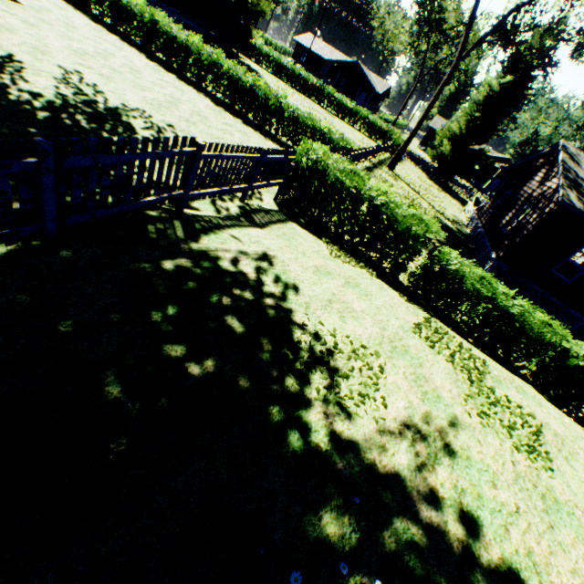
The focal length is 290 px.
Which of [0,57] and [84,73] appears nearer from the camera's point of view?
[0,57]

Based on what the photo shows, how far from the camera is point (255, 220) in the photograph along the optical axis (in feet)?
24.9

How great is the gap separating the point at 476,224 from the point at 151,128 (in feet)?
70.7

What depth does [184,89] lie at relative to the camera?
14.9 meters

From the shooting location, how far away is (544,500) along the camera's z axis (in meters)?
3.46

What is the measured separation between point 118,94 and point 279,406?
42.3 feet

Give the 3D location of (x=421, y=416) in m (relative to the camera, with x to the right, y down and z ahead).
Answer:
(1.68, 1.62, 3.79)

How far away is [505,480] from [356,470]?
210cm

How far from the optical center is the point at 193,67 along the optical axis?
52.6 ft

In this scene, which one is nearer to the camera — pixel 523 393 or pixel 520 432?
pixel 520 432

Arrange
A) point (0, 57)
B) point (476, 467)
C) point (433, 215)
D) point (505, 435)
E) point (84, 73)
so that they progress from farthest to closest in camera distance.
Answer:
point (433, 215)
point (84, 73)
point (0, 57)
point (505, 435)
point (476, 467)

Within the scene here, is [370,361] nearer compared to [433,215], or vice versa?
[370,361]

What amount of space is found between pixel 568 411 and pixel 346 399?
9.99 metres

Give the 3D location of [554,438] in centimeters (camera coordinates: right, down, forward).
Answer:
(432, 241, 480)

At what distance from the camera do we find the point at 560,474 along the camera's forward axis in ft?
13.4

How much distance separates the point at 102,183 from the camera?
12.8 feet

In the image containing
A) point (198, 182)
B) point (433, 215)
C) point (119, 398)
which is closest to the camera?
point (119, 398)

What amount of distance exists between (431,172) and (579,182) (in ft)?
94.5

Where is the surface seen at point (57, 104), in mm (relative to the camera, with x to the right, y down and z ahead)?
(-6575, -5268, 8203)

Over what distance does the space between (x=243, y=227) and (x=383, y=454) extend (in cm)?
507

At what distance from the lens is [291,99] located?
2930 cm

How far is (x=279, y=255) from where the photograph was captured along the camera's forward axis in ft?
19.4

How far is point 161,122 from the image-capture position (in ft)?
34.8
